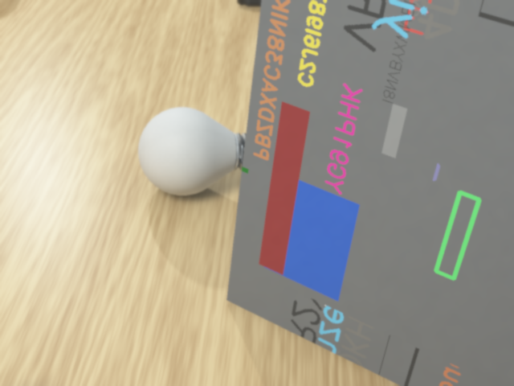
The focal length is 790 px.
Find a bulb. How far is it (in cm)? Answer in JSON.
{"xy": [188, 151], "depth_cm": 27.0}
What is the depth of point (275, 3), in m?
0.189
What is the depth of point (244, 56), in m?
0.396
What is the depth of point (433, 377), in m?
0.215
